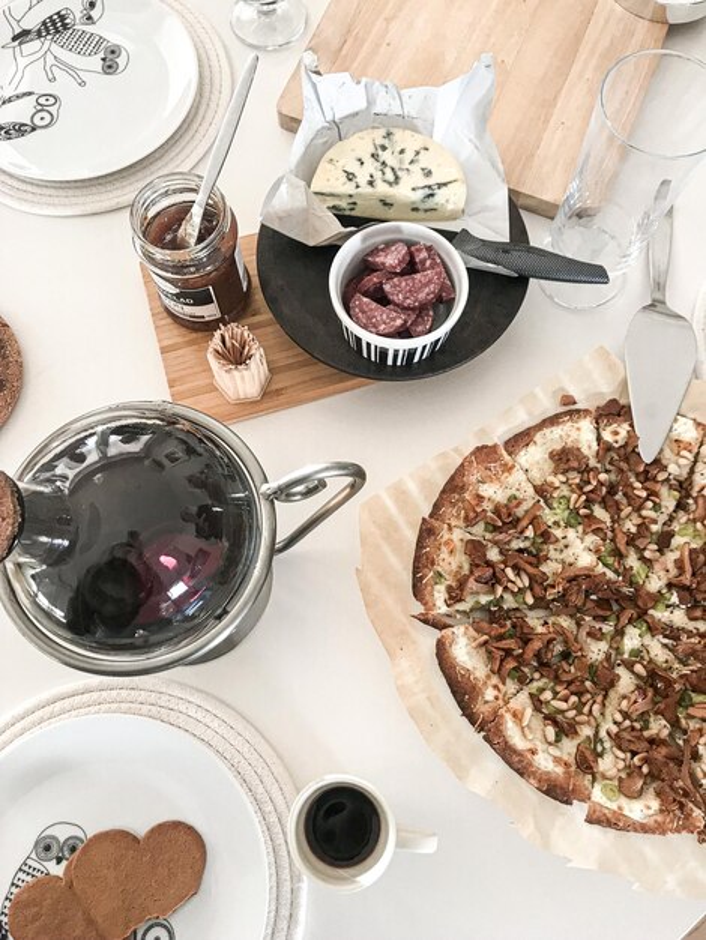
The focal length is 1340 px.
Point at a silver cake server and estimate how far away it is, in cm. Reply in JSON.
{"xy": [658, 352], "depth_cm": 90.6}
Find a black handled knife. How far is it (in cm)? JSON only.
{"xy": [529, 260], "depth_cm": 89.6}
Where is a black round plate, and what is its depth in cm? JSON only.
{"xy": [323, 326], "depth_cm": 90.1}
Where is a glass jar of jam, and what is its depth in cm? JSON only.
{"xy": [199, 266], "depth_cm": 85.4}
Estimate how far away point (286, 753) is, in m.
0.852
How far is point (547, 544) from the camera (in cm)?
89.1
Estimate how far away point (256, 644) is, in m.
0.874
